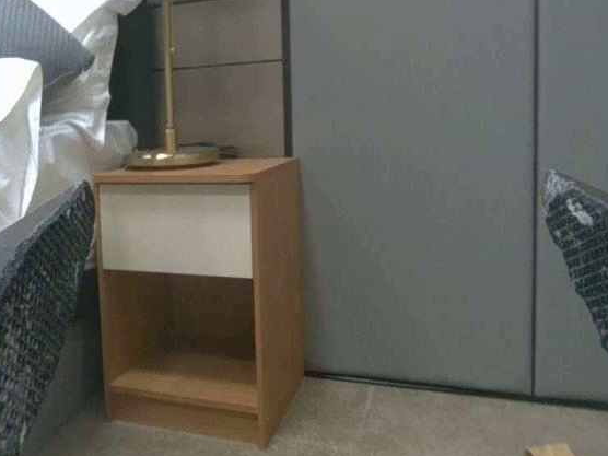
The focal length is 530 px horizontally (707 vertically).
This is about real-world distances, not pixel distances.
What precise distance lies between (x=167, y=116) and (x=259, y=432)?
53.5cm

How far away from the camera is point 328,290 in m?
1.31

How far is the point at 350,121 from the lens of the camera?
1.21m

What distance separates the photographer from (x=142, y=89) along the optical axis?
1298 millimetres

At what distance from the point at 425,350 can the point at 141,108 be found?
820mm

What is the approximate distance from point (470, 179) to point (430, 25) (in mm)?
263

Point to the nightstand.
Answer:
(198,290)

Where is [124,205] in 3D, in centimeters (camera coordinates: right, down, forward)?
(-37.3, -3.6, 107.7)

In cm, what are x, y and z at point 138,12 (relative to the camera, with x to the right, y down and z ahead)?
(-41.0, -40.0, 126.5)

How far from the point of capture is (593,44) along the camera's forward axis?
1.05m

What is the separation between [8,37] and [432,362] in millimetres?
1038

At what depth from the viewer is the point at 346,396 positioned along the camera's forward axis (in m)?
1.21

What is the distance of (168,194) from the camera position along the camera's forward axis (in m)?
1.04

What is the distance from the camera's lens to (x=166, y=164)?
1.09 m

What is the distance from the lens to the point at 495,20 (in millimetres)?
1086
